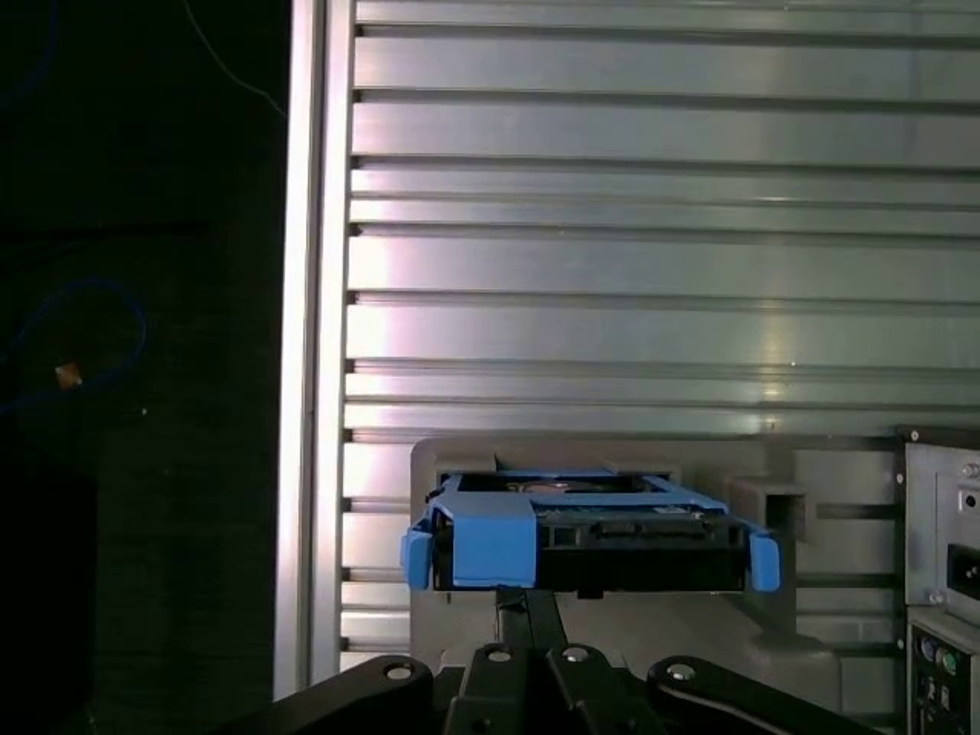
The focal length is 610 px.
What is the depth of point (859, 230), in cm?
35.4
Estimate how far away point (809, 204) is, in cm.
35.4
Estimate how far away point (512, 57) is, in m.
0.35
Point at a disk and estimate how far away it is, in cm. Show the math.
Location: (590, 529)
Opposite edges: (406, 531), (774, 537)
Size in pixels = sqrt((774 - 406)^2 + (537 - 531)^2) = 368 px
Real size: about 11.4 cm
Distance from the camera = focal length * real size / size in pixels = 610 * 11.4 / 368 = 18.9 cm
